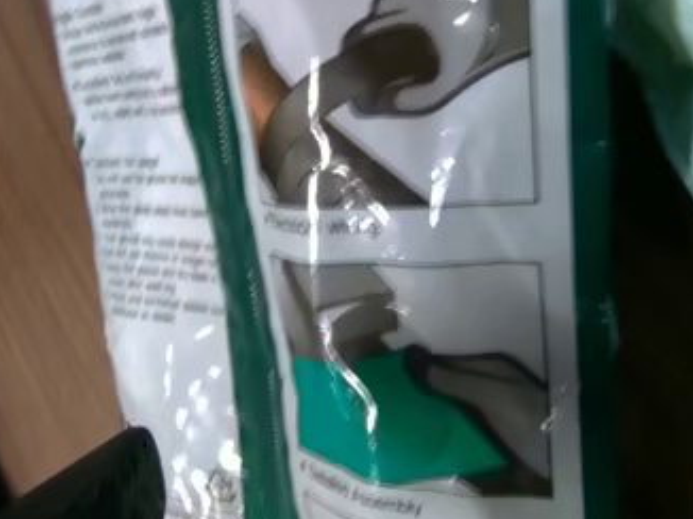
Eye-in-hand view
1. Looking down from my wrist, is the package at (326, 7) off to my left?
yes
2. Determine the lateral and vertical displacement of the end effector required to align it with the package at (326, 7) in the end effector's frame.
1.5 cm left / 5.9 cm up
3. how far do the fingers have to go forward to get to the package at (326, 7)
3.5 cm
